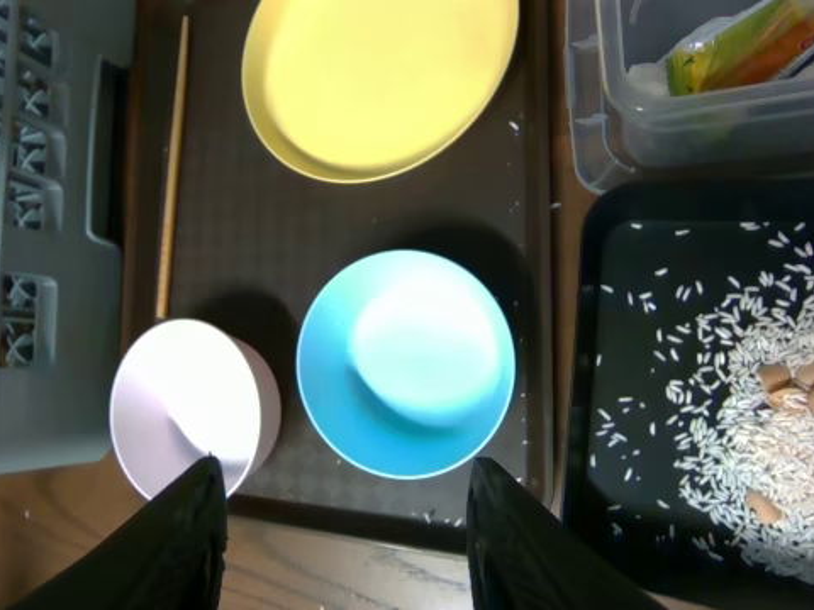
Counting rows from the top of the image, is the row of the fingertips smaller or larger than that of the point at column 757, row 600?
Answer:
The row number is smaller for the fingertips.
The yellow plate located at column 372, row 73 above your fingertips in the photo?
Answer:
Yes.
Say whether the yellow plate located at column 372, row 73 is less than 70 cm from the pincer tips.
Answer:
yes
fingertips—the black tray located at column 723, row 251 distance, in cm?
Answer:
The distance separating the black tray located at column 723, row 251 from the fingertips is 27.1 cm.
